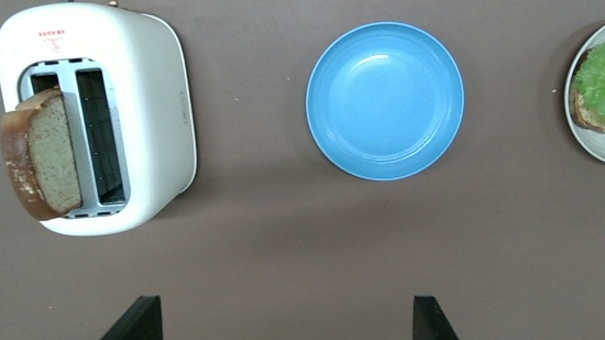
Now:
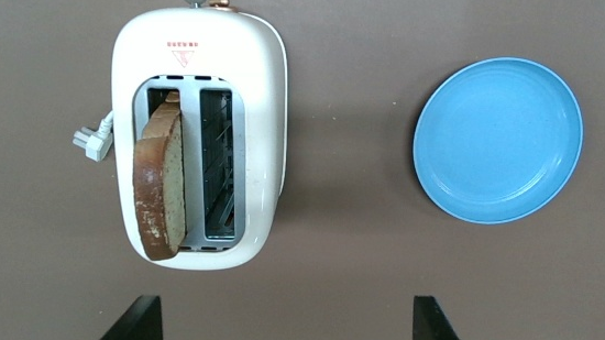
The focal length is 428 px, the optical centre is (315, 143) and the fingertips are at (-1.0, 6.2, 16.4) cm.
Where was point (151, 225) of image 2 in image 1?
[23, 182]
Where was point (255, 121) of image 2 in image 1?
[127, 93]
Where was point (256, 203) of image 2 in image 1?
[139, 165]
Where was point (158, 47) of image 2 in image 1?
[32, 38]
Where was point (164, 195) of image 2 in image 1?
[34, 156]
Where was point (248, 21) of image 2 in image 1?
[114, 10]
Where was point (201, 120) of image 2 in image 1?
[81, 98]
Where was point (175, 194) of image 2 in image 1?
[58, 162]
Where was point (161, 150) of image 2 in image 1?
[26, 117]
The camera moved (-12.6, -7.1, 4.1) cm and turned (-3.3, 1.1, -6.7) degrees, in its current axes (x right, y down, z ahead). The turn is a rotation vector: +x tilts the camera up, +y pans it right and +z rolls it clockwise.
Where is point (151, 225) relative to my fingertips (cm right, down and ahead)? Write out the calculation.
Same point in image 1: (23, 182)
Lens distortion: small
Without the rotation = (23, 182) rotated by (3.3, -1.1, 6.7) degrees = (10, 122)
Disparity in x = 10 - 151 = -141 px
Pixels from centre = 10 - 315 = -305 px
Depth = (focal length * move right - pixels from centre * move ahead) / disparity = (428 * (-12.6) - (-305) * 4.1) / (-141) = (-5392.8 - (-1250.5)) / (-141) = -4142.3 / (-141) = 29.4 cm
Right of the camera = (x - centre x) * depth / focal length = (151 - 315) * 29.4 / 428 = -11.3 cm
Down from the camera = (y - centre y) * depth / focal length = (225 - 143) * 29.4 / 428 = 5.6 cm
From the fingertips = (right, down, depth) - fingertips = (-11.3, 5.6, 29.4) - (-1.0, 6.2, 16.4) = (-10.3, -0.6, 13.0) cm
Between the fingers? no
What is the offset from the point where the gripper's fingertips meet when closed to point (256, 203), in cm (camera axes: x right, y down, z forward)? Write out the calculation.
Same point in image 1: (139, 165)
Lens distortion: small
Without the rotation = (139, 165) rotated by (3.3, -1.1, 6.7) degrees = (129, 119)
Disparity in x = 129 - 256 = -127 px
Pixels from centre = 129 - 315 = -186 px
Depth = (focal length * move right - pixels from centre * move ahead) / disparity = (428 * (-12.6) - (-186) * 4.1) / (-127) = (-5392.8 - (-762.6)) / (-127) = -4630.2 / (-127) = 36.5 cm
Right of the camera = (x - centre x) * depth / focal length = (256 - 315) * 36.5 / 428 = -5.0 cm
Down from the camera = (y - centre y) * depth / focal length = (203 - 143) * 36.5 / 428 = 5.1 cm
From the fingertips = (right, down, depth) - fingertips = (-5.0, 5.1, 36.5) - (-1.0, 6.2, 16.4) = (-4.0, -1.1, 20.1) cm
Between the fingers? no
